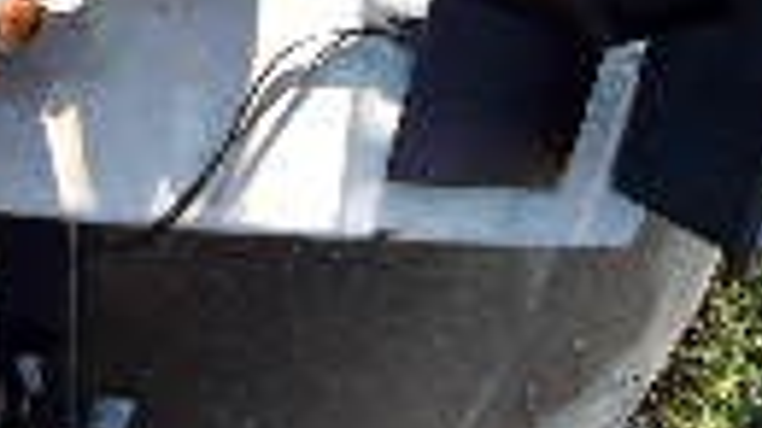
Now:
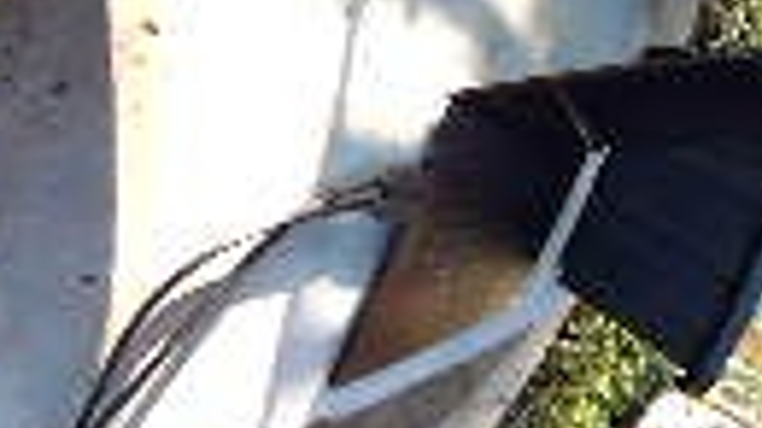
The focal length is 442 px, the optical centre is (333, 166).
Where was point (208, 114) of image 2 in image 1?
out of view
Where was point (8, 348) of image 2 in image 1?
[201, 80]
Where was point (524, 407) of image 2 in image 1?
[646, 414]
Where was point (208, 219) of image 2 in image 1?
[301, 28]
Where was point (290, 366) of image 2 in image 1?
[357, 167]
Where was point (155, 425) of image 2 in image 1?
[266, 173]
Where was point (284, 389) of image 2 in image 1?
[354, 185]
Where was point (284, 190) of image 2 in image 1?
[339, 16]
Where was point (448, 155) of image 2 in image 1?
[442, 10]
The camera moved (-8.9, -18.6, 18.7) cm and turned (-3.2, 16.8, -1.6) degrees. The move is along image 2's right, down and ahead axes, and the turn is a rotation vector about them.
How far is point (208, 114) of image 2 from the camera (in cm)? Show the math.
Match in image 1: out of view, so can't triangulate
Depth by eye ≈ 18.1 cm
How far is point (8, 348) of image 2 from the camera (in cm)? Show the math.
Match in image 1: (201, 80)
Lens distortion: too large to triangulate
Depth by eye ≈ 15.6 cm
